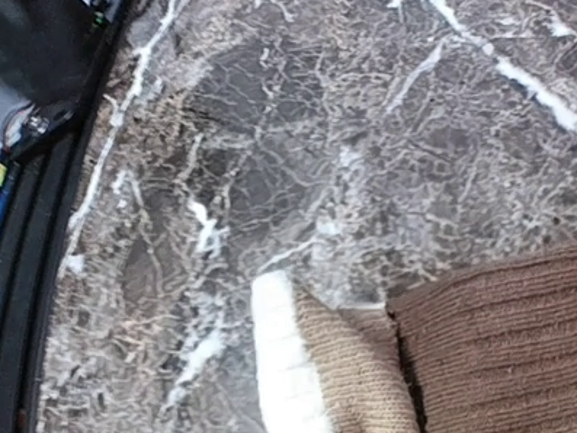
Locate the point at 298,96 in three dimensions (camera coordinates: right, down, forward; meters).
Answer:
(0.004, -0.045, 0.182)

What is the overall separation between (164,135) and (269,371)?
0.481 ft

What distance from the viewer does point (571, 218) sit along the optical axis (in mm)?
105

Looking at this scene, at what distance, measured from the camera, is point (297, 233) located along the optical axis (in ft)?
0.480

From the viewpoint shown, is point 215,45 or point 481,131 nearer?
point 481,131

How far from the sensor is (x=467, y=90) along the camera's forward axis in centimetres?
14.3

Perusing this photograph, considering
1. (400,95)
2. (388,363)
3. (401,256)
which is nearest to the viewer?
(388,363)

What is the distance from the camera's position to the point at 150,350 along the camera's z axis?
0.151 m

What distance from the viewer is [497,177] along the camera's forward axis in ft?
0.399

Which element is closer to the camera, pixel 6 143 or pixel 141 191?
pixel 141 191

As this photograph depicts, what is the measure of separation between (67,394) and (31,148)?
18.8cm

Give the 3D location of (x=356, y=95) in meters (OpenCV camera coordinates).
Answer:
(0.023, -0.042, 0.167)

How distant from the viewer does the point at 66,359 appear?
0.563 feet

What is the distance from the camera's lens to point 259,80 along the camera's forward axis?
202 millimetres

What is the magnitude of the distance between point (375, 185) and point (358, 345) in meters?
0.058

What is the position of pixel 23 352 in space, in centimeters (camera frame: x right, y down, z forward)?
(-11.5, 5.7, 19.0)

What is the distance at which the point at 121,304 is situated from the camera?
0.560ft

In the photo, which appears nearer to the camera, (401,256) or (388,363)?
(388,363)

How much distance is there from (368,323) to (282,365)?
2.2 centimetres

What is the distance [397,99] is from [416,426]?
4.11 inches

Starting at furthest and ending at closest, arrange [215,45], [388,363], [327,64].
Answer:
1. [215,45]
2. [327,64]
3. [388,363]

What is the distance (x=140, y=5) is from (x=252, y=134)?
9.48 inches

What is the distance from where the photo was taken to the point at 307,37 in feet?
0.666
